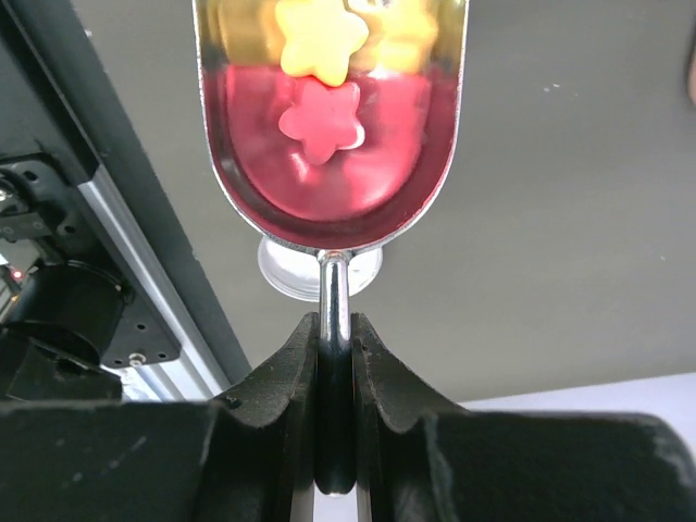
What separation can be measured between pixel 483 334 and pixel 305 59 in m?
0.336

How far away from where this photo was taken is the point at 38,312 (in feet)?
0.819

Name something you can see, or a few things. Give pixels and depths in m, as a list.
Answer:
- scoop (375, 179): 0.122 m

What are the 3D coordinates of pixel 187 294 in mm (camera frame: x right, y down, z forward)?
(-130, 24, 345)

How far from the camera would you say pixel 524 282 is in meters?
0.349

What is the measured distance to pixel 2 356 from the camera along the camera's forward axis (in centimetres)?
20.0

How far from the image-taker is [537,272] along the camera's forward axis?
13.48 inches

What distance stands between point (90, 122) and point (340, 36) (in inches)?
8.10

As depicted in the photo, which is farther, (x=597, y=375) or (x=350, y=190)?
(x=597, y=375)

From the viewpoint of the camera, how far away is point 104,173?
27.2 cm

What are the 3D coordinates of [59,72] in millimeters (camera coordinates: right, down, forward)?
(-155, -103, 226)

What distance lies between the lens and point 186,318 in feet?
1.182

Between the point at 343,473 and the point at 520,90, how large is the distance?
22.9cm

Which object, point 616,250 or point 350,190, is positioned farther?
point 616,250

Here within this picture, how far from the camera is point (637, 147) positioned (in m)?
0.271

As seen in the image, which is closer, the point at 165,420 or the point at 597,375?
the point at 165,420

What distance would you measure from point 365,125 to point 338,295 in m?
0.047

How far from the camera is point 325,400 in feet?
0.343
